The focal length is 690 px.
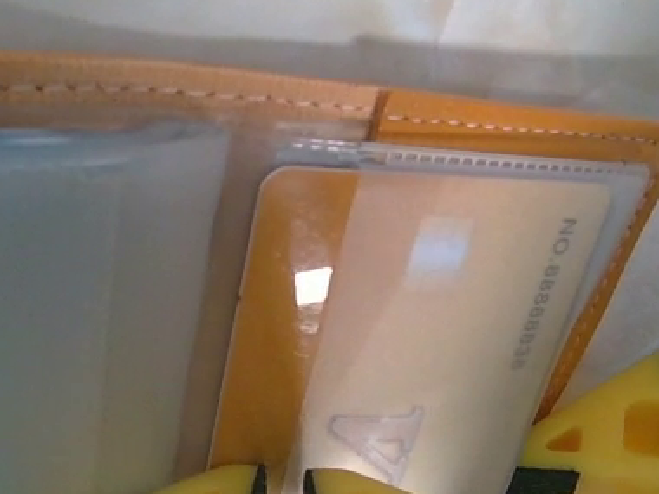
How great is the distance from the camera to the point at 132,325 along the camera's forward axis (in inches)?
2.83

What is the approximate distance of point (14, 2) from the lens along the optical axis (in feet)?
0.19

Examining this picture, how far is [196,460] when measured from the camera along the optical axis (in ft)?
0.29

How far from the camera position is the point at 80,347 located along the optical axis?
0.07 m

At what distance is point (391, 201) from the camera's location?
83 millimetres

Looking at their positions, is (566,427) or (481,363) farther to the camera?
(566,427)

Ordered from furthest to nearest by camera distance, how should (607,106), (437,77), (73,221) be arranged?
(607,106)
(437,77)
(73,221)

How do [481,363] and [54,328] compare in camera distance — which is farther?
[481,363]

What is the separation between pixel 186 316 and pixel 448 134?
0.04 meters

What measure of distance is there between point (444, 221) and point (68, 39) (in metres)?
0.05

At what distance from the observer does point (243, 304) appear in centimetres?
8.0

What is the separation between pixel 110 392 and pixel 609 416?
8.8 cm

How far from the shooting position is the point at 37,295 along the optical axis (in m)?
0.06

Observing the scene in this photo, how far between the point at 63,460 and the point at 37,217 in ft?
0.09

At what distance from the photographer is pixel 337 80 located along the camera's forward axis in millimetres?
80

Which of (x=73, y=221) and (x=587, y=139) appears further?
(x=587, y=139)

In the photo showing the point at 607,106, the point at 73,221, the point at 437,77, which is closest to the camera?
the point at 73,221

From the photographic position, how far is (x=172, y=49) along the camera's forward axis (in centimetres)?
6.8

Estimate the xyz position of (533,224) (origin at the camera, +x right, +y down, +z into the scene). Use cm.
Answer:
(2.8, -0.3, 9.6)

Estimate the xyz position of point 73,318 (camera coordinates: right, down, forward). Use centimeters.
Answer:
(-2.6, 0.7, 6.6)

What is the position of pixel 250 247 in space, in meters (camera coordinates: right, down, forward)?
(-0.009, 0.000, 0.077)

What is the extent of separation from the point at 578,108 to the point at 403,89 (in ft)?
0.11
